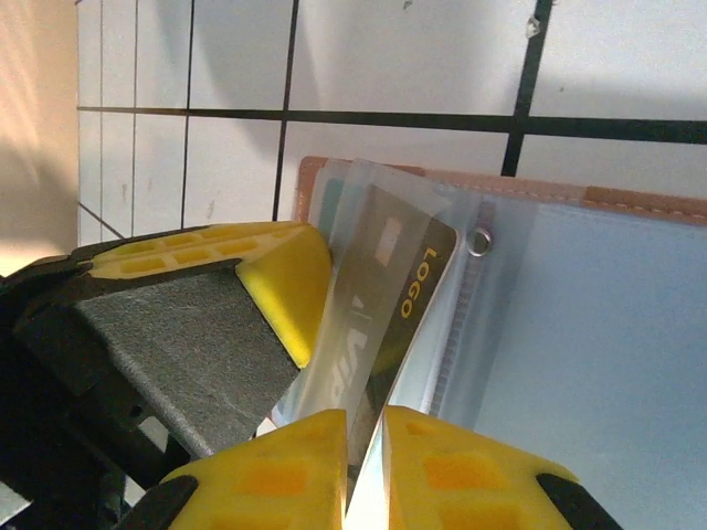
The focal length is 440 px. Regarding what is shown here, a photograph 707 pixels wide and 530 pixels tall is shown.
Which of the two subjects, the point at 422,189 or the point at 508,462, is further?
the point at 422,189

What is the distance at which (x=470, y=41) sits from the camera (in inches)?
4.25

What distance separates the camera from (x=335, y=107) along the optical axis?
14.8cm

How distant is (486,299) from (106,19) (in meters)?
0.403

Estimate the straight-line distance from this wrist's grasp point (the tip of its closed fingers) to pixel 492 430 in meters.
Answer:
0.037

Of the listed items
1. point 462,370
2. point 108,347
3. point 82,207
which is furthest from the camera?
point 82,207

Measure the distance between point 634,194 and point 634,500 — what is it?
0.060m

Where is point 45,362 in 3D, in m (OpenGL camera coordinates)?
(-0.065, -0.020, -0.091)

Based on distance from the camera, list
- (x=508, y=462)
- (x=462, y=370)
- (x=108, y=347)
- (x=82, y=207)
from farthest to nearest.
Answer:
1. (x=82, y=207)
2. (x=462, y=370)
3. (x=108, y=347)
4. (x=508, y=462)

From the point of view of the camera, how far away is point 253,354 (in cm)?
10.9

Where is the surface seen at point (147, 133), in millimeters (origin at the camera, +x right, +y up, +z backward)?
(-140, 93, -295)

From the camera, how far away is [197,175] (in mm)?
236

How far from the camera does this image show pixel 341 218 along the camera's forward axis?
5.44 inches

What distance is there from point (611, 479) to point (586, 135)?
0.071m

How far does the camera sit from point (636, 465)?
85mm

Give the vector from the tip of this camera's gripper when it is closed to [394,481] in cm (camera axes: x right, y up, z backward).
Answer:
(0.4, 0.4, 3.1)

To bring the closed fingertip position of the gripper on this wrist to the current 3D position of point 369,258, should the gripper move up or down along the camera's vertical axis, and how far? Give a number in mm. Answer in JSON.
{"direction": "up", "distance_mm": 37}

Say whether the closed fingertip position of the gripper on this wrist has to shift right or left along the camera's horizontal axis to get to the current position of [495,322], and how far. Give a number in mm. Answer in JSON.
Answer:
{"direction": "right", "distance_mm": 33}

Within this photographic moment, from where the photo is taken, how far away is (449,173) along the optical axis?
0.115m

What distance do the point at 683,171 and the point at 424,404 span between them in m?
0.082

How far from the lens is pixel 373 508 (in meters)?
0.143

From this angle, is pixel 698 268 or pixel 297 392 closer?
pixel 698 268

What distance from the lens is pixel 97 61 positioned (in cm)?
38.3

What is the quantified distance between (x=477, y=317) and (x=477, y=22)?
73mm

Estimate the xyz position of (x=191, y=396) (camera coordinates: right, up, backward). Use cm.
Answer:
(-3.9, -3.0, -10.4)

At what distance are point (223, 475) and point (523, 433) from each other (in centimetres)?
7.1

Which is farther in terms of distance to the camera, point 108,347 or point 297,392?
point 297,392
